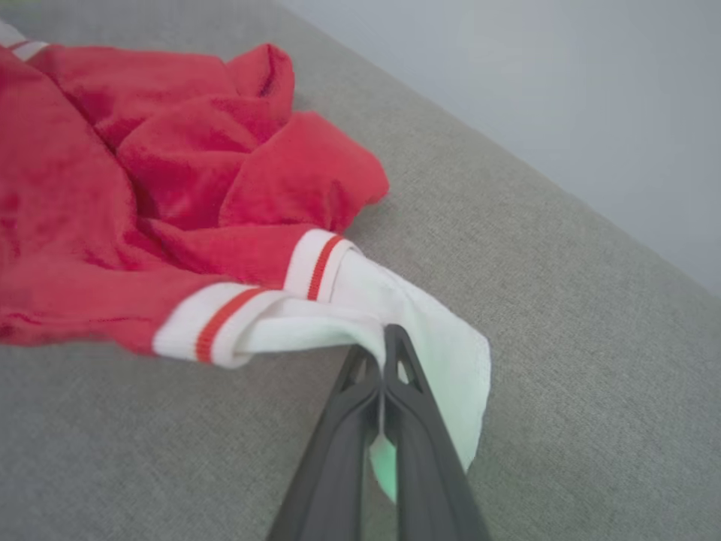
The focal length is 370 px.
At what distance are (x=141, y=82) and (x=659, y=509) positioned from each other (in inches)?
14.23

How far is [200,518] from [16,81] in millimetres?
237

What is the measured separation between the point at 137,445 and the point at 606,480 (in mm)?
231

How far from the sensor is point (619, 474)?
7.05 inches

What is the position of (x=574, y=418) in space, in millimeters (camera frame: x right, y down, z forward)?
(118, 81, 191)

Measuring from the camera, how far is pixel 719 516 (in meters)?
0.176

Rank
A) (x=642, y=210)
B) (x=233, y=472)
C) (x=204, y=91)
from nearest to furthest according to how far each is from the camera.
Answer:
1. (x=233, y=472)
2. (x=204, y=91)
3. (x=642, y=210)

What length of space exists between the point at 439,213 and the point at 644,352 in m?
0.160

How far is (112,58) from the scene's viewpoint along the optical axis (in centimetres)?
23.6

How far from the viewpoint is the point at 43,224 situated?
0.543ft

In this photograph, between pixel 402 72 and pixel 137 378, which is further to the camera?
pixel 402 72

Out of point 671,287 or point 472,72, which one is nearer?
point 671,287

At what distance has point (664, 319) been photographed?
0.790 feet

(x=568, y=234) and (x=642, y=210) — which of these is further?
(x=642, y=210)

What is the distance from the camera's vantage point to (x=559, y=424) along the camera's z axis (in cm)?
18.8

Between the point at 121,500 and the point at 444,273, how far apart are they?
0.196 metres

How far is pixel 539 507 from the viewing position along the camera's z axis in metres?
0.166

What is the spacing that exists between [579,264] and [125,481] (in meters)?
0.291

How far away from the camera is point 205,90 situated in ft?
0.699

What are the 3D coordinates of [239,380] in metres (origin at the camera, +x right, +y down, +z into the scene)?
(-0.059, 0.054, 0.180)

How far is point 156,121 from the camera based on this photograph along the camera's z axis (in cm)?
18.1

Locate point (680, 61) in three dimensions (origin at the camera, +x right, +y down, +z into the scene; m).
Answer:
(0.291, -0.191, 0.326)

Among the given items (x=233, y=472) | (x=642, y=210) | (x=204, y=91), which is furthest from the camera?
(x=642, y=210)
